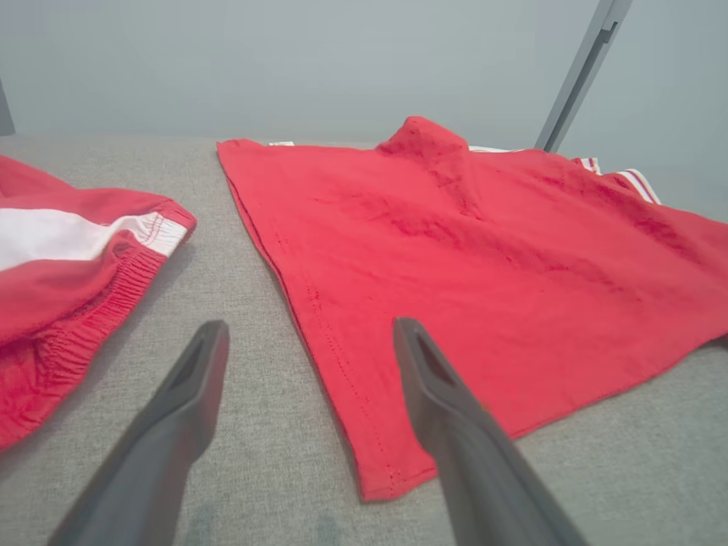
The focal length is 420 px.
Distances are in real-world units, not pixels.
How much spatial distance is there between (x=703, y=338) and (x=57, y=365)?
0.342m

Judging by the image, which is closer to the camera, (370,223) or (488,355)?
(488,355)

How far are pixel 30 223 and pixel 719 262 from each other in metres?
0.453

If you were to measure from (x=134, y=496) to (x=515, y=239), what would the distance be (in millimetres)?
274

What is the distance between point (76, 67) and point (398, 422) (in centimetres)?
67.6

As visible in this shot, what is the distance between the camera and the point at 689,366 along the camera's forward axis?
0.261 m

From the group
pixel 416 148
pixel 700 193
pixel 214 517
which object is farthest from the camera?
pixel 700 193

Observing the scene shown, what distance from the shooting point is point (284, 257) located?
0.810 feet

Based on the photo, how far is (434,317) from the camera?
0.239m

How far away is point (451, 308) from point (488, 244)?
0.066 meters

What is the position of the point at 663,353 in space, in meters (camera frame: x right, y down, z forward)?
(0.169, 0.046, 0.253)

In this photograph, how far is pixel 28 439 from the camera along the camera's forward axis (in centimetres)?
14.5

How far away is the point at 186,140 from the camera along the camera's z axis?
38.2cm

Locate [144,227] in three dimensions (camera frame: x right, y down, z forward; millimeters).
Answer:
(-115, -24, 207)

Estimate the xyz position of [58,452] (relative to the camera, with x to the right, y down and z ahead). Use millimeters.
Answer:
(-116, 69, 145)

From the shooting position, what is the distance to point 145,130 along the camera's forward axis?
63.7 cm

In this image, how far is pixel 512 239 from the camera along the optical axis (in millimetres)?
291

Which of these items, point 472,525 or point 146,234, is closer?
point 472,525

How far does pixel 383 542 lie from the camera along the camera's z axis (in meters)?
0.155

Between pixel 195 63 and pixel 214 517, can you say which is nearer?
pixel 214 517

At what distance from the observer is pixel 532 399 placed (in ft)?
0.699

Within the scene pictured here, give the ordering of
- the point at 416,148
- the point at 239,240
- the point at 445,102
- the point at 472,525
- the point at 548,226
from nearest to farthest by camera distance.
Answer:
the point at 472,525, the point at 239,240, the point at 548,226, the point at 416,148, the point at 445,102

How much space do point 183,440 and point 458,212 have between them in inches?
10.34
